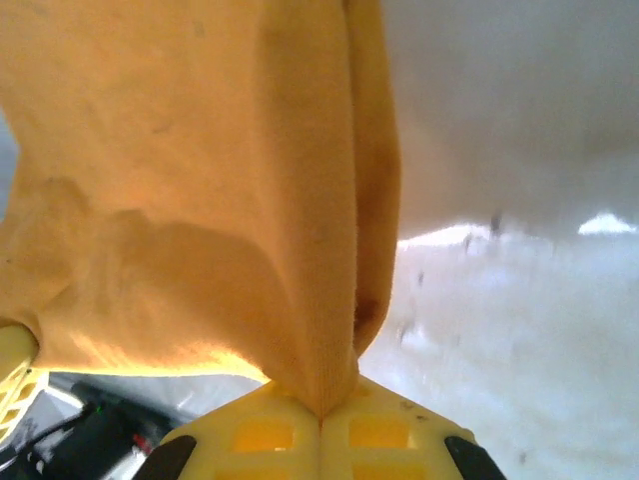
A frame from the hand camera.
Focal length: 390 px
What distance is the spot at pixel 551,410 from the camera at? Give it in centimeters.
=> 12.9 centimeters
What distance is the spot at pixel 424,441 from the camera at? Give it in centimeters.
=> 6.1 centimeters
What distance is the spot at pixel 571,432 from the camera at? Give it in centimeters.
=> 12.9 centimeters
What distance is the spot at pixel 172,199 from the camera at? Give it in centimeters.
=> 16.6 centimeters
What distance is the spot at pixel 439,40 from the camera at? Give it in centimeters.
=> 9.4 centimeters
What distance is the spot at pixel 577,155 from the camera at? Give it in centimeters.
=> 9.0 centimeters
